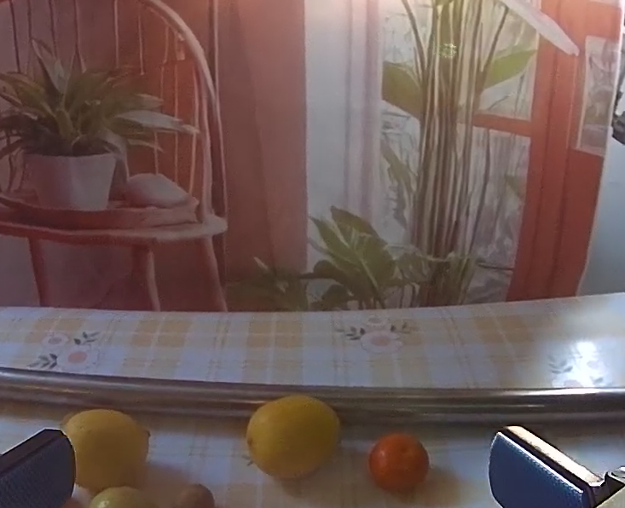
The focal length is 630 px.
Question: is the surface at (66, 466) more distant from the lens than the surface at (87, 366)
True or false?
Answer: False

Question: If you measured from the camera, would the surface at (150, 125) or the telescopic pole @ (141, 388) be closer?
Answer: The telescopic pole @ (141, 388)

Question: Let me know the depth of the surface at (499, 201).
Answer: Roughly 796 mm

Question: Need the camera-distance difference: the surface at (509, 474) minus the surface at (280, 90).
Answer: Roughly -652 mm

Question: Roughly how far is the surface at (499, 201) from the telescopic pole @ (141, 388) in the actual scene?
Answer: Roughly 528 mm

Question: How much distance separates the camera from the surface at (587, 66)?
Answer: Roughly 707 mm

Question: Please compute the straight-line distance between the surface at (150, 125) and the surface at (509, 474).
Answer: Roughly 759 mm

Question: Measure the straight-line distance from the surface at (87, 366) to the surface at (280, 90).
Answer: Roughly 417 mm

